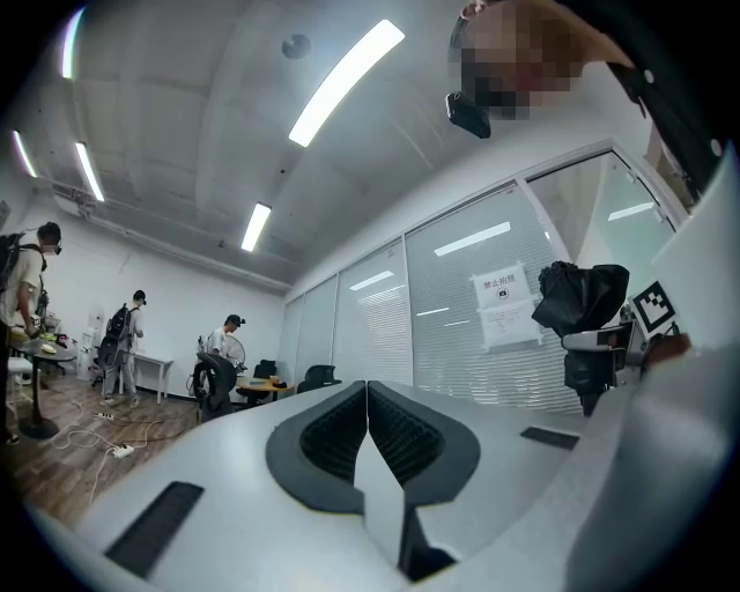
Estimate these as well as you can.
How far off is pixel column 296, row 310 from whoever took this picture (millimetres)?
Somewhere near 3255 mm.
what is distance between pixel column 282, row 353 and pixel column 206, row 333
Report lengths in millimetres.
Around 1629 mm, point to point.
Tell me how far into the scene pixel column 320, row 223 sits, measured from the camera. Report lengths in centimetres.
I'd estimate 306.0 cm.
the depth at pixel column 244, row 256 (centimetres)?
I'd say 348.2 cm.
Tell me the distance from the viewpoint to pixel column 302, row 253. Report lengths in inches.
It's roughly 151.6 in from the lens.
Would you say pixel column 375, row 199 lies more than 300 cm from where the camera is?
No
